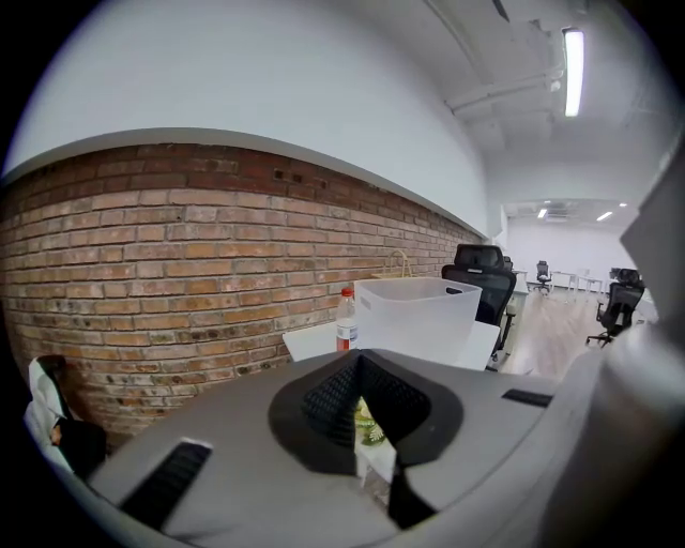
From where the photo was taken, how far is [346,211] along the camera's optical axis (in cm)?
70.8

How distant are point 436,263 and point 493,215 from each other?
2119mm

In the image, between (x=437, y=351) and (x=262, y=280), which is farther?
(x=262, y=280)

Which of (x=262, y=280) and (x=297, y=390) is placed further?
(x=262, y=280)

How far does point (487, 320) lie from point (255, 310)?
4.377 ft

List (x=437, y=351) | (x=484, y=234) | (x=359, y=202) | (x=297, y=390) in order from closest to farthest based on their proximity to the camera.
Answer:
(x=297, y=390)
(x=437, y=351)
(x=359, y=202)
(x=484, y=234)

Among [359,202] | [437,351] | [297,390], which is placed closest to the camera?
[297,390]

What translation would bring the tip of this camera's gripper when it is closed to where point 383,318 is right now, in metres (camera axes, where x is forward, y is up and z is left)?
(0.211, -0.046, -0.062)

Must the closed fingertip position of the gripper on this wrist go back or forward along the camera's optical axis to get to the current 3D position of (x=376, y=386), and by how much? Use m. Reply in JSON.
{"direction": "back", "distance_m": 0.026}

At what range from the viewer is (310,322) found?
2.148 feet

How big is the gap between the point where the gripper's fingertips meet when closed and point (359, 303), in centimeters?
33.6

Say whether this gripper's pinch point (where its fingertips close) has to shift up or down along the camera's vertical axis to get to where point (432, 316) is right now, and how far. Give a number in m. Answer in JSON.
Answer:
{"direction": "down", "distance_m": 0.047}

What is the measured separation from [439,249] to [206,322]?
157.3 centimetres

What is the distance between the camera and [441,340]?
0.348 meters

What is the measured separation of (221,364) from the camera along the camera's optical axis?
17.66 inches

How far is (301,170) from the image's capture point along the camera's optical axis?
1.857ft

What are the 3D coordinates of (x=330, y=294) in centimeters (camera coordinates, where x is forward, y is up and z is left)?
(70.1, -10.8, 8.6)

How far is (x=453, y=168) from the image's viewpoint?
112.4 cm

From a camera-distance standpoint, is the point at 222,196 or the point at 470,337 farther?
the point at 470,337

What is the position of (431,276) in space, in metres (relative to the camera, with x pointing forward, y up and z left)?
(1.247, -0.053, -0.676)

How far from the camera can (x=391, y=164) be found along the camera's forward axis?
67.1 centimetres

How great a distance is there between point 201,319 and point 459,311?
770 millimetres

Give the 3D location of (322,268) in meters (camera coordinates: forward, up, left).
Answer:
(0.668, 0.009, 0.113)

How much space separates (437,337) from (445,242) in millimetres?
1303

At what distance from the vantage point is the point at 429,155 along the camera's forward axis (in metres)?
0.881

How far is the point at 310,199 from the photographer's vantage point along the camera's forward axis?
606mm
